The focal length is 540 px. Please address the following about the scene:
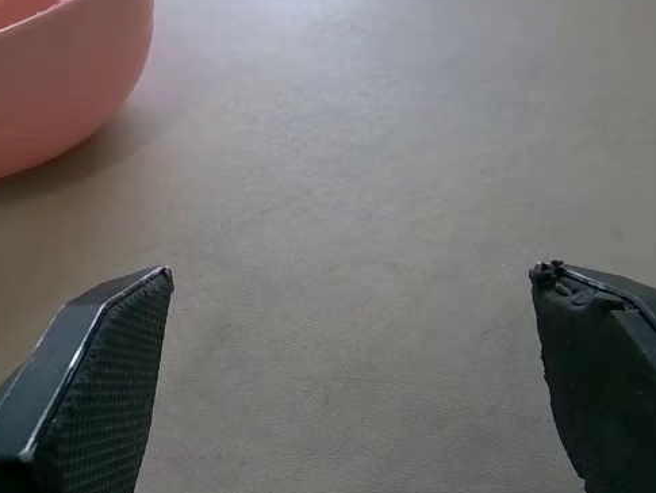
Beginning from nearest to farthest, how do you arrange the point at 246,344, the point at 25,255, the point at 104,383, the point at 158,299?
1. the point at 104,383
2. the point at 158,299
3. the point at 246,344
4. the point at 25,255

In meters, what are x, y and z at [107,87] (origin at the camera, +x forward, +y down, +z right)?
(0.162, -0.049, -0.068)

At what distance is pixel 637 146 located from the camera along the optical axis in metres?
0.164

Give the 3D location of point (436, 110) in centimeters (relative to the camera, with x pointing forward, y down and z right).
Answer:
(18.6, -4.7, 3.7)

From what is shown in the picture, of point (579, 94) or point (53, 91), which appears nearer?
point (53, 91)

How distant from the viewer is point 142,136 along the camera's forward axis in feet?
0.626

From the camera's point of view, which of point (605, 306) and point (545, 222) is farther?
point (545, 222)

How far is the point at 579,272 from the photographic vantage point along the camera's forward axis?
9.1 centimetres

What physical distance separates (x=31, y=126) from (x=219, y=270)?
0.229 feet

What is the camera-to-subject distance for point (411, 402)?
0.382 ft

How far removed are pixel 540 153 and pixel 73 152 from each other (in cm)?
15.7

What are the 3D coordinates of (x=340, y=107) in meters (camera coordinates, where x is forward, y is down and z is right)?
(0.192, -0.050, 0.004)

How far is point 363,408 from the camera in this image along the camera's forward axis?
0.382 ft

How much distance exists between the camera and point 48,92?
0.147 meters

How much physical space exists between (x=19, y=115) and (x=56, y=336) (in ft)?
0.342

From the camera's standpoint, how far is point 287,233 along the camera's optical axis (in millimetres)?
153

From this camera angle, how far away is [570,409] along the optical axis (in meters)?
0.086

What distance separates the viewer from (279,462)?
110mm

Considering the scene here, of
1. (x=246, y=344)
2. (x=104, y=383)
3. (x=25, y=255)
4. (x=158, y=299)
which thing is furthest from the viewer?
(x=25, y=255)

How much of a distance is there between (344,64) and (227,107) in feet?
0.164

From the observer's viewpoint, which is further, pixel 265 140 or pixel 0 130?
pixel 265 140

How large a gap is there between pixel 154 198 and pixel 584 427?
135 millimetres

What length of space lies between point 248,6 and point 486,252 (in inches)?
7.27
